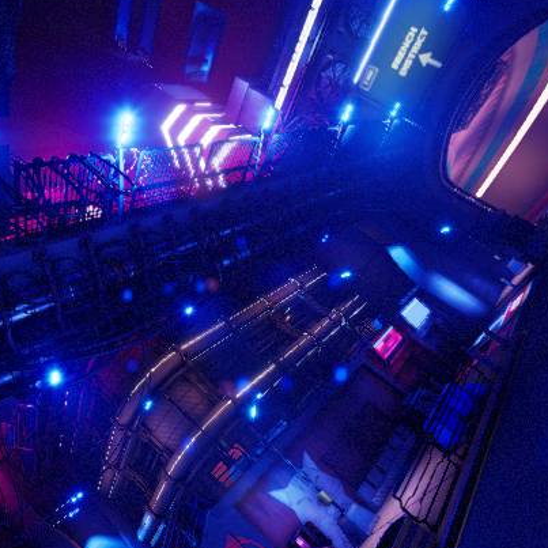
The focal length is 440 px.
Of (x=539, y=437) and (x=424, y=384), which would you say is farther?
(x=424, y=384)

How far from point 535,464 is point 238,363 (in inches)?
855

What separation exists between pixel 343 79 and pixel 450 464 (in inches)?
1410

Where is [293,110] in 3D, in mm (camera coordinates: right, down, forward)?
(1361, -14920, 43874)

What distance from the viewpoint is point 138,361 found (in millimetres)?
26322

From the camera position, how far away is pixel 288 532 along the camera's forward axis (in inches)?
584

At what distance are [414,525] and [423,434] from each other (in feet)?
36.6

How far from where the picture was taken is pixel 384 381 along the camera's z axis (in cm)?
2384

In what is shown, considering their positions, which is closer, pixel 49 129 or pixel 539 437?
pixel 539 437

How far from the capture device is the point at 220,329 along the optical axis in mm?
29659

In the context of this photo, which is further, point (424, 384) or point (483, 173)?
point (483, 173)

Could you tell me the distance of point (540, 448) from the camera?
32.2ft

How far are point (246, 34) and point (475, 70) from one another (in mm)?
26190

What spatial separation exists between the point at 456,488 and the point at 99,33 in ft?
264

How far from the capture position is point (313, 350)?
32559 millimetres

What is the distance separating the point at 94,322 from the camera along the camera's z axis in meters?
12.5

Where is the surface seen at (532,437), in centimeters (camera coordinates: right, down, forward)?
(594, 390, 1061)

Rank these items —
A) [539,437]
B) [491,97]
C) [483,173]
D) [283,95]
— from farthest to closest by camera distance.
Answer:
1. [483,173]
2. [491,97]
3. [283,95]
4. [539,437]

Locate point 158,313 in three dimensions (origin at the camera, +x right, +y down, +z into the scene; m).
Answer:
(-4.12, 1.45, 14.82)

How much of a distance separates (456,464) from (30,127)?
7811 centimetres

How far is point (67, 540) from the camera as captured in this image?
854 inches

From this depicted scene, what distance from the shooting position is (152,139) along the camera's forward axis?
1935 inches

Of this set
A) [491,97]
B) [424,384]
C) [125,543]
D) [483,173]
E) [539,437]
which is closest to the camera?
[539,437]
